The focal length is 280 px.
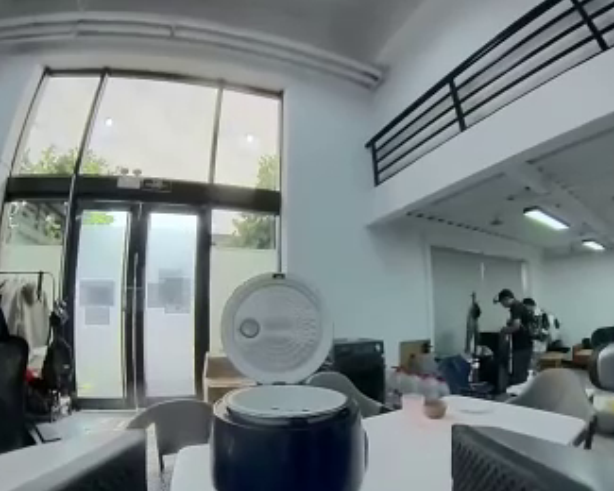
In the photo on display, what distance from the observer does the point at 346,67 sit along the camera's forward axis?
230.60 inches

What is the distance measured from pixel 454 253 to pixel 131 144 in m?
7.299

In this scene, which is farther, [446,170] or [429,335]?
[429,335]

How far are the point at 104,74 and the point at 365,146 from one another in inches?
213.54

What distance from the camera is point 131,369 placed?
12.542 ft

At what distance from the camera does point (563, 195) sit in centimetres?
431.7

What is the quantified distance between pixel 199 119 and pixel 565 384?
20.884ft

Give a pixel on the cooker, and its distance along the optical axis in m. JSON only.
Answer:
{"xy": [288, 457], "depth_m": 0.466}

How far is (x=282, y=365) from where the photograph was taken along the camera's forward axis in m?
0.866

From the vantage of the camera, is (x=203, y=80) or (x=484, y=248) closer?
(x=203, y=80)

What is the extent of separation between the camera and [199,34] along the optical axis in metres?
4.728

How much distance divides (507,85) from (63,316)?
683.5cm

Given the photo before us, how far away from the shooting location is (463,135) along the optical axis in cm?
364.9

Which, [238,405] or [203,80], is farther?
[203,80]

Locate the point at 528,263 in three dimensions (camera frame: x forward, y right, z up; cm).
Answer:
(781.6, 697.3, -34.7)

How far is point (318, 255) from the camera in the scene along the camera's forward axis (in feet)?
16.660

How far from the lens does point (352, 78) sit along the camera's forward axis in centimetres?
610.1

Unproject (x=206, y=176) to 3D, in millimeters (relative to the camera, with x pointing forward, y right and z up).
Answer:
(5006, -1766, 1257)
